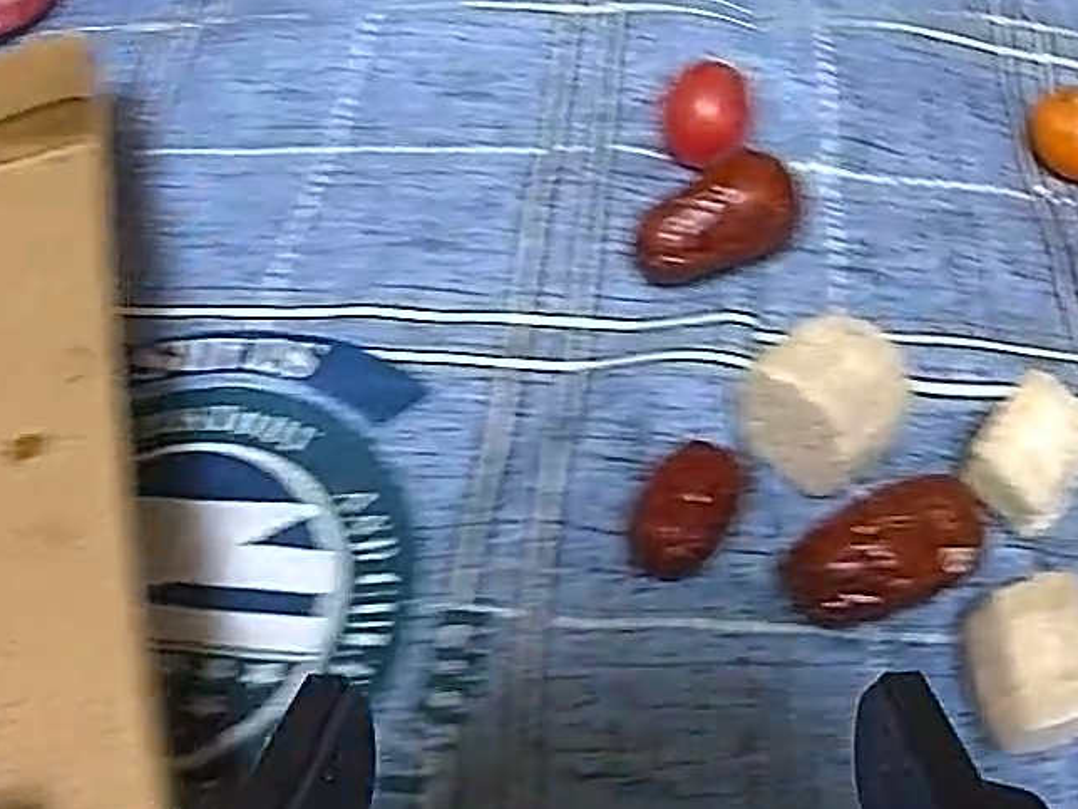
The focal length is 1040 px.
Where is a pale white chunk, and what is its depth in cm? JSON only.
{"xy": [816, 399], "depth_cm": 21.3}
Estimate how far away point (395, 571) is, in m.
0.216
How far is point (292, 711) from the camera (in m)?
0.105
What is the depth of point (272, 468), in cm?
23.3
